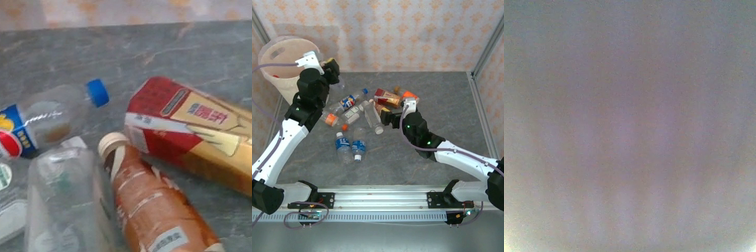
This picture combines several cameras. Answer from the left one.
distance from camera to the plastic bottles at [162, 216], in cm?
Looks like 28.9cm.

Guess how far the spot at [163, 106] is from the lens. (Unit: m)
Roughly 0.356m from the viewpoint.

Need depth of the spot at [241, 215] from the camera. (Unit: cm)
Approximately 34.6cm.

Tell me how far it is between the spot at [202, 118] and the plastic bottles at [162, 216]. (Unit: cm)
About 9.4cm.

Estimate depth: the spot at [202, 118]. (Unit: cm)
It's 33.9cm away.

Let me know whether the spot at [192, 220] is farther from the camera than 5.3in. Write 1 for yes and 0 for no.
1

